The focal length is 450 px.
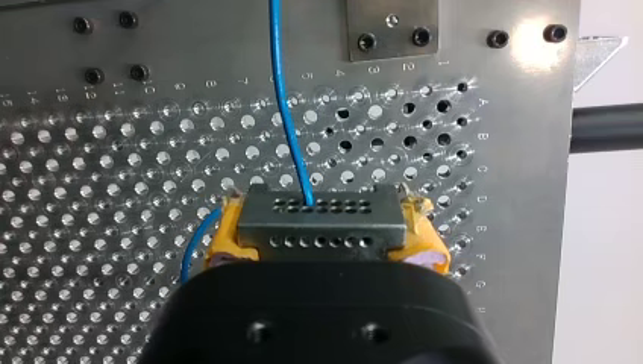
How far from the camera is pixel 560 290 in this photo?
33.6 centimetres

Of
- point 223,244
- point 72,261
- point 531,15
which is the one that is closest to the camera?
point 223,244

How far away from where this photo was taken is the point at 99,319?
35.1cm

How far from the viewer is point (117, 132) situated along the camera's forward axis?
300 millimetres

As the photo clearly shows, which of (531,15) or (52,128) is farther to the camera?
(52,128)

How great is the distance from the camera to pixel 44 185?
0.319 m

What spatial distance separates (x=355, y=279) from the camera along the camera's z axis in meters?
0.084

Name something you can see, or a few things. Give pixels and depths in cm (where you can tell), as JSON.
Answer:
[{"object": "connector", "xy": [322, 214], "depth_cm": 11.8}, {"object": "blue cable", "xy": [281, 97]}, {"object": "table", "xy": [91, 228], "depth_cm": 32.5}]

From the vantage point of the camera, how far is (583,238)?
1.069 feet

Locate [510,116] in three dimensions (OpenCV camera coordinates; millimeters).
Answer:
(113, -42, 270)

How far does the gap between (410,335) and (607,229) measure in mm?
314

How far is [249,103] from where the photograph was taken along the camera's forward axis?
0.284 metres

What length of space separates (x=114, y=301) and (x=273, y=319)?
0.313 meters

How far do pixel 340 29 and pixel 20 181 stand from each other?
24.5 centimetres

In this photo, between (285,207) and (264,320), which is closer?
(264,320)

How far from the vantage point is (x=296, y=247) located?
0.115m

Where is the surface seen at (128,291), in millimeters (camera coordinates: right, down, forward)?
(-143, 78, 339)

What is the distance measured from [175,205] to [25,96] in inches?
4.69
